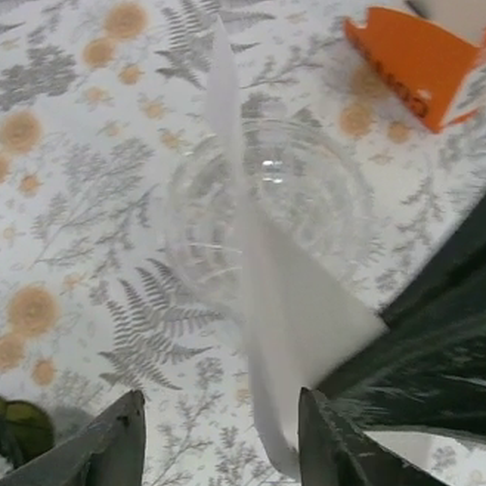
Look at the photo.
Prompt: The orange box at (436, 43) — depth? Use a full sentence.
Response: The image puts the orange box at (436, 43) at a depth of 15.9 in.

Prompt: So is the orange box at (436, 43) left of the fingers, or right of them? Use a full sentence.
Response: Horizontally, the orange box at (436, 43) is offset from the gripper to the right.

